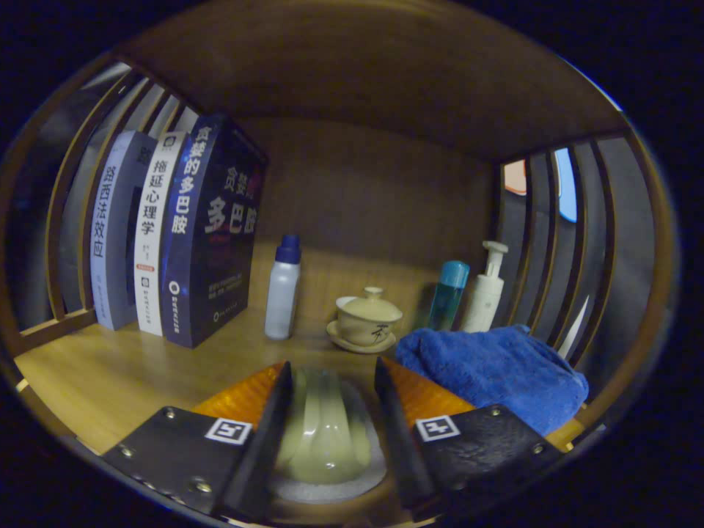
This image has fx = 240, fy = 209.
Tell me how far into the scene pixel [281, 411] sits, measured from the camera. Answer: Pixel [281, 411] sits about 8.8 cm away.
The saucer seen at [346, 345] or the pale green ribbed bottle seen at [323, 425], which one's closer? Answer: That's the pale green ribbed bottle.
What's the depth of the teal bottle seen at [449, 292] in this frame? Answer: 28.6 cm from the camera.
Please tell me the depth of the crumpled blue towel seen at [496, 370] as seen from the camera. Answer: It's about 15.3 cm away.
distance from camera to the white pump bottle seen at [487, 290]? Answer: I'd say 29.3 cm.
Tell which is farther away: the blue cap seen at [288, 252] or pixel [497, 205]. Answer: Pixel [497, 205] is deeper.
